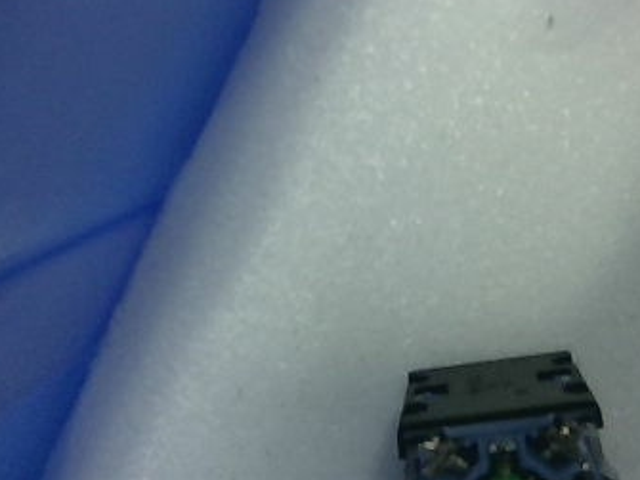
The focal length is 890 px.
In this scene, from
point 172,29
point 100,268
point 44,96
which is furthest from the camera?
point 100,268

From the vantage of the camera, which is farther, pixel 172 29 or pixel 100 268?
pixel 100 268

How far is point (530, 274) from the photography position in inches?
6.67

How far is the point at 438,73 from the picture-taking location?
16.5 cm

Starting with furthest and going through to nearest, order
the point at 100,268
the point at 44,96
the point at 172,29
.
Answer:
the point at 100,268, the point at 172,29, the point at 44,96

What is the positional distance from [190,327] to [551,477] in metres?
0.075

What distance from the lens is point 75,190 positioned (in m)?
0.136

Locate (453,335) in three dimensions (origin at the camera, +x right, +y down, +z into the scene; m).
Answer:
(0.026, 0.019, 0.173)

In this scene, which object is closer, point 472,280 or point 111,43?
point 111,43

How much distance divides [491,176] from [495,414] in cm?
4.5

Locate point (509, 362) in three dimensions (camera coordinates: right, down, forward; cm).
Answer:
(3.7, 2.4, 17.0)

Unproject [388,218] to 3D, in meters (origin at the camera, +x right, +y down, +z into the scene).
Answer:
(0.013, -0.004, 0.171)

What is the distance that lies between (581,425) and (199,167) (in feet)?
0.281

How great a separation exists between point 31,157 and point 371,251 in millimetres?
74

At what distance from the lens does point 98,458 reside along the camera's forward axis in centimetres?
18.6

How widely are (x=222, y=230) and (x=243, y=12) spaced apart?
4.2 cm

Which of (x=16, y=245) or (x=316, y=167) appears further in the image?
(x=316, y=167)

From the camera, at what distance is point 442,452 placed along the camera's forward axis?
0.153 metres

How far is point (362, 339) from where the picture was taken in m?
0.175

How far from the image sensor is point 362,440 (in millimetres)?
179

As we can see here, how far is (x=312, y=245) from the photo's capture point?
0.173 metres

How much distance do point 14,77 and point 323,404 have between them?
0.099 meters

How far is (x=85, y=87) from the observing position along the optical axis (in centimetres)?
12.0
